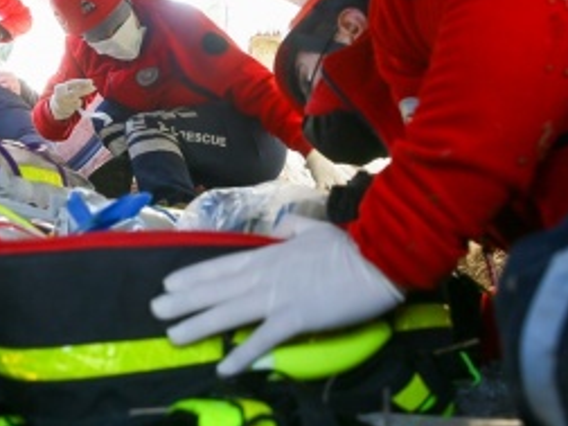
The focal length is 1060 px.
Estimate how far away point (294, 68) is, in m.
1.293
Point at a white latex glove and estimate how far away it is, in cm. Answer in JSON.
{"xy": [276, 291], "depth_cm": 86.9}
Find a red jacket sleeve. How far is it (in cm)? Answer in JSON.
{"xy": [481, 75], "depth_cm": 82.3}
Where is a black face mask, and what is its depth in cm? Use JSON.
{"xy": [343, 138], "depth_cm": 122.0}
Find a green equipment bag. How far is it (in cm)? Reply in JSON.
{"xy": [64, 345], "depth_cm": 84.6}
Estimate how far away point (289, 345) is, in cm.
88.0
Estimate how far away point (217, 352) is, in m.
0.869
